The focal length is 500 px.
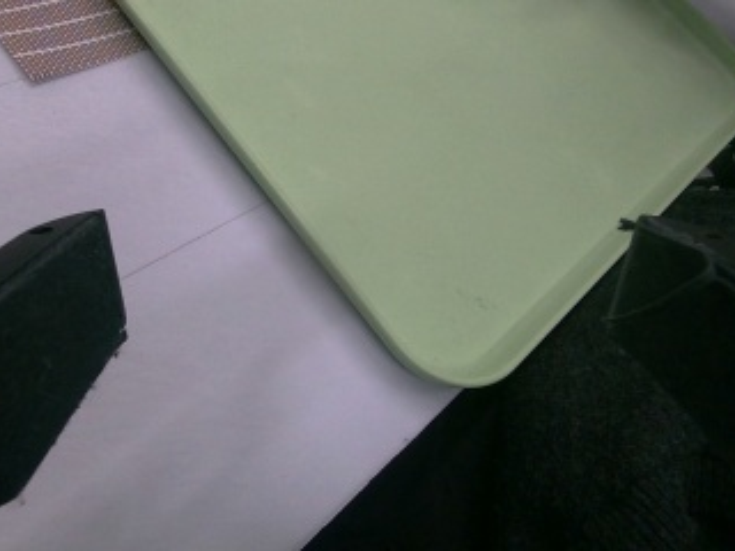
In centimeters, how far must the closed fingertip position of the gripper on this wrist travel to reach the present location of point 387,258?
10.0

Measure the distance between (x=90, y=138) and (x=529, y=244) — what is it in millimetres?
194

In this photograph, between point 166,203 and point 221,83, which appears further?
point 221,83

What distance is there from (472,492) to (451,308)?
93 millimetres

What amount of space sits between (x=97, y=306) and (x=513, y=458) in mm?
213

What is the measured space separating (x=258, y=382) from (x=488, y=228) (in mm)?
128

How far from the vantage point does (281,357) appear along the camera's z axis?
0.176 meters

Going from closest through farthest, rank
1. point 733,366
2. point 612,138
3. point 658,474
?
point 733,366 → point 658,474 → point 612,138

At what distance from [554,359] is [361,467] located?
130mm

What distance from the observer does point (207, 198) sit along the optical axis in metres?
0.192

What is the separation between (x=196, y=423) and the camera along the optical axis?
156mm

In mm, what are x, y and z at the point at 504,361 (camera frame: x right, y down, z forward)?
(53, 34, 198)

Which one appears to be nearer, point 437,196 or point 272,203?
point 272,203

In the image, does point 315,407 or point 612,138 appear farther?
point 612,138

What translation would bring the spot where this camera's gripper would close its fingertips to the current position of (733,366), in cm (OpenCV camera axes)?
(5.1, 1.7, -3.9)

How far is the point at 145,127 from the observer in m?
0.195

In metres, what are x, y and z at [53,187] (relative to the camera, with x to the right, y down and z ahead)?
(-0.112, -0.032, 0.170)

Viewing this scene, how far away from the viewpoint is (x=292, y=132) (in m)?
0.216

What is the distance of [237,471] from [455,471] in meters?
0.119

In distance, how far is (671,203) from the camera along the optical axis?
0.296m

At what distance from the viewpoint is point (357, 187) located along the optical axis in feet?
0.710

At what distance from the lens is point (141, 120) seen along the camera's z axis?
19.5 cm

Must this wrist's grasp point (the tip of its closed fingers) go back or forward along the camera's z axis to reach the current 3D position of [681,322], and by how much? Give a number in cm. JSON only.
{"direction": "back", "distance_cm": 3.2}

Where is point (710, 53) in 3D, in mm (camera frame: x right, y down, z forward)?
(254, -165, 386)

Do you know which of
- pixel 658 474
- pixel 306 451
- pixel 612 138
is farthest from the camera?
pixel 612 138

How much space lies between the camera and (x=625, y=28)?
36.0 cm

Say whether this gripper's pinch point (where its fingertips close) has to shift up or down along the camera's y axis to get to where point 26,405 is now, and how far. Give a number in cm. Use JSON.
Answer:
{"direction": "down", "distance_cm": 2.2}
